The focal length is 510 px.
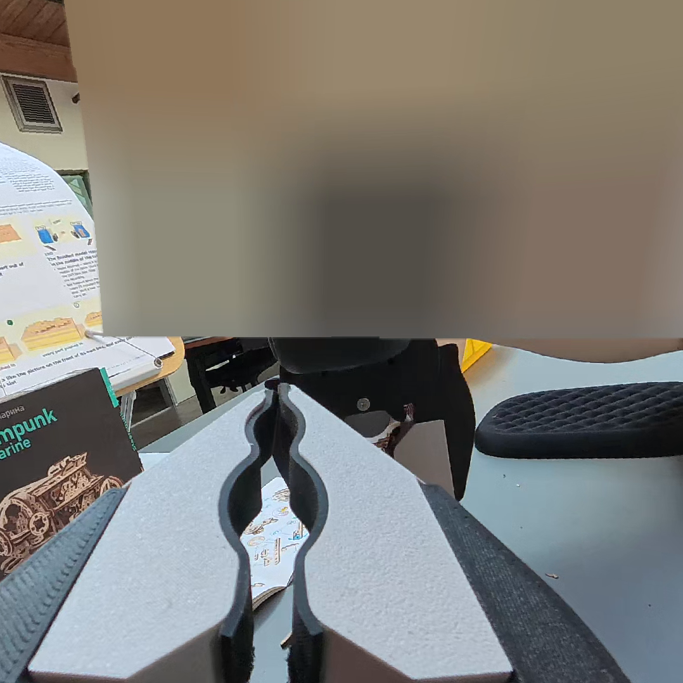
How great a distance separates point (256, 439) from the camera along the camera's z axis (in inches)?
4.38

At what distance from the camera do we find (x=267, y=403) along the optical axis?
0.121 m

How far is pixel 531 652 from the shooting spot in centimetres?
6.4

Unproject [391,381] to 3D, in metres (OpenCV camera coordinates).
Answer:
(0.021, 0.021, 0.236)

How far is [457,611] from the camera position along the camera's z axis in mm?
68

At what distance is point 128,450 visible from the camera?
450 millimetres

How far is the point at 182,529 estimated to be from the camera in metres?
0.079

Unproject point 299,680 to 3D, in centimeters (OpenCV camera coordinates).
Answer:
(-2.1, 17.4, 23.2)

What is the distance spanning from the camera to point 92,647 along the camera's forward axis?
0.057 m

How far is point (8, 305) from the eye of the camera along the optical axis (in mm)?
558

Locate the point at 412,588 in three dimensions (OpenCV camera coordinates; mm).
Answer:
(10, 37, 72)

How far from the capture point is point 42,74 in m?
4.683
